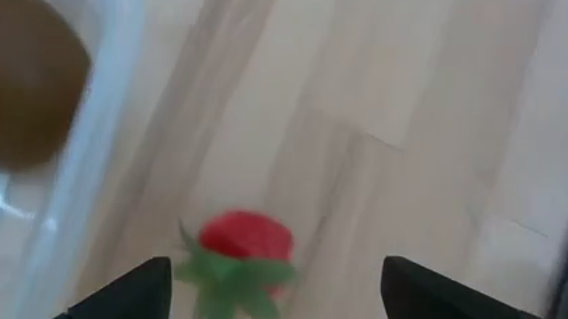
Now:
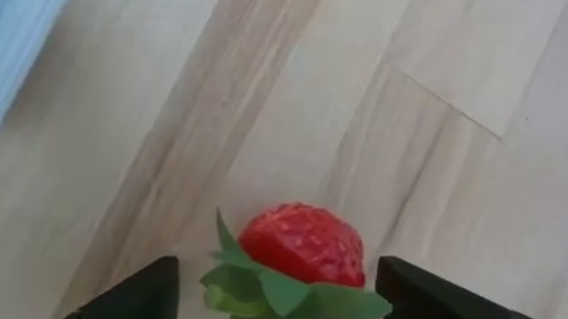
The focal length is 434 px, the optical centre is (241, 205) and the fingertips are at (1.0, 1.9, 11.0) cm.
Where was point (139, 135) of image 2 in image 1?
[127, 162]
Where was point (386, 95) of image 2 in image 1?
[305, 126]
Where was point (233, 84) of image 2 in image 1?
[193, 117]
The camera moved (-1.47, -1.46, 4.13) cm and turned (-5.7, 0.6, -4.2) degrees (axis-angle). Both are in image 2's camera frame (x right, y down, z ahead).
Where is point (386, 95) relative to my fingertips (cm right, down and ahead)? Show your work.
In image 1: (305, 126)
Lens distortion: small
With the camera's turn undone = (305, 126) rotated by (5.7, -0.6, 4.2) degrees = (309, 86)
Disparity in x = 309 - 386 = -77 px
Pixels from centre = 309 - 241 = 68 px
Depth = (focal length * move right - pixels from centre * move ahead) / disparity = (434 * (-1.47) - 68 * 4.13) / (-77) = (-637.98 - 280.84) / (-77) = -918.82 / (-77) = 11.9 cm
Right of the camera = (x - centre x) * depth / focal length = (386 - 241) * 11.9 / 434 = 4.0 cm
Down from the camera = (y - centre y) * depth / focal length = (95 - 205) * 11.9 / 434 = -3.0 cm
From the fingertips = (right, down, depth) - fingertips = (4.0, -3.0, 11.9) - (1.0, 1.9, 11.0) = (3.0, -4.9, 0.9) cm
Would the fingertips close on that exact spot? no
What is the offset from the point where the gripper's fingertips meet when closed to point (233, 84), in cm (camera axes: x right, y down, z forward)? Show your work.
In image 1: (193, 117)
Lens distortion: small
With the camera's turn undone = (193, 117) rotated by (5.7, -0.6, 4.2) degrees = (195, 67)
Disparity in x = 195 - 233 = -38 px
Pixels from centre = 195 - 241 = -46 px
Depth = (focal length * move right - pixels from centre * move ahead) / disparity = (434 * (-1.47) - (-46) * 4.13) / (-38) = (-637.98 - (-189.98)) / (-38) = -448 / (-38) = 11.8 cm
Right of the camera = (x - centre x) * depth / focal length = (233 - 241) * 11.8 / 434 = -0.2 cm
Down from the camera = (y - centre y) * depth / focal length = (84 - 205) * 11.8 / 434 = -3.3 cm
From the fingertips = (right, down, depth) - fingertips = (-0.2, -3.3, 11.8) - (1.0, 1.9, 11.0) = (-1.2, -5.2, 0.8) cm
Would the fingertips close on that exact spot? no
